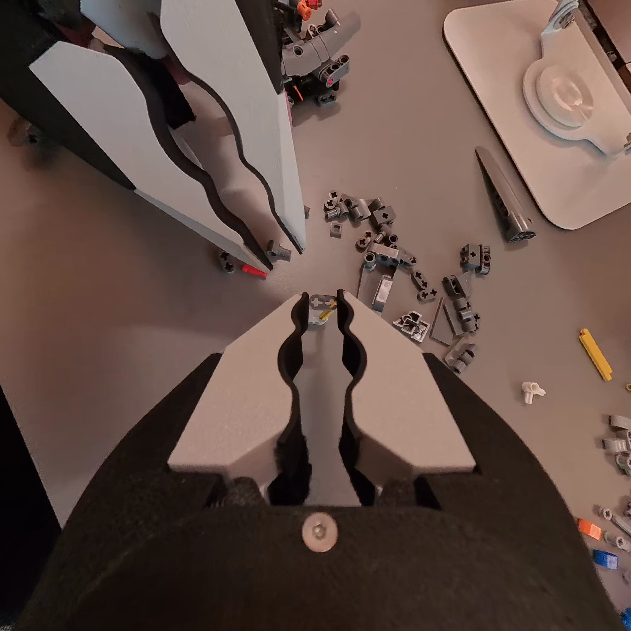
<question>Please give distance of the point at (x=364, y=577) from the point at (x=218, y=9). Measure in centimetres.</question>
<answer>Approximately 14.9 cm.</answer>
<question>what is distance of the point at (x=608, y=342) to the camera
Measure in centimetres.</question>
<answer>Approximately 24.2 cm.</answer>
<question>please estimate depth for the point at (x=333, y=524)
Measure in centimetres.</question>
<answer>I'd estimate 5.0 cm.</answer>
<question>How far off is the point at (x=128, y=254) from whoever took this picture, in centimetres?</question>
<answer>Depth: 18.4 cm.</answer>
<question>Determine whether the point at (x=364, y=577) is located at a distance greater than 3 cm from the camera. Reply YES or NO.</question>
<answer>YES.</answer>
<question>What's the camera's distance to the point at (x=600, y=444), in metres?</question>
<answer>Roughly 0.220 m from the viewpoint.</answer>
